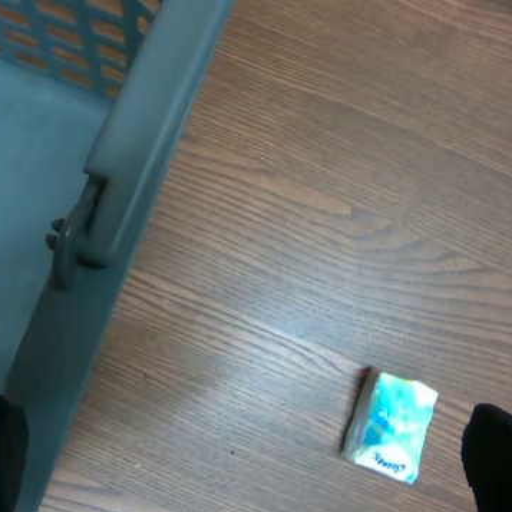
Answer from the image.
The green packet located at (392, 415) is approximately 5.3 centimeters in width.
